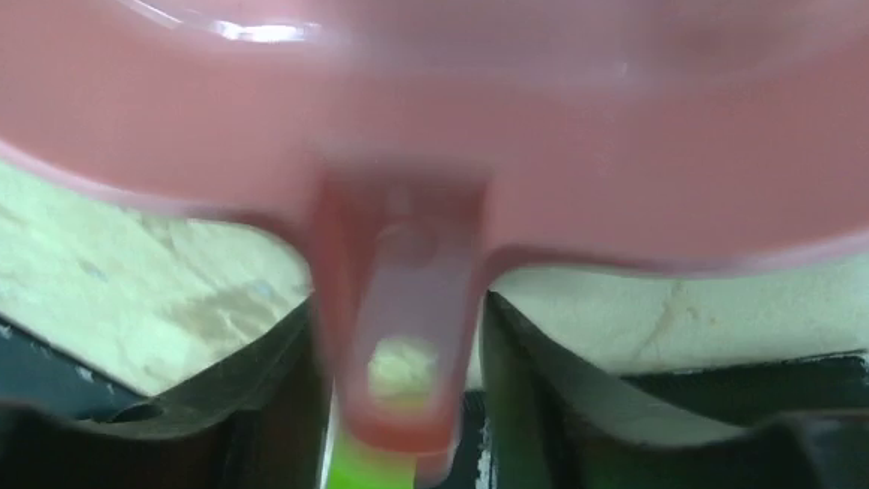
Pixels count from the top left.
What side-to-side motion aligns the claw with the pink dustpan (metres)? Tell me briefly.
0.008 m right to line up with the pink dustpan.

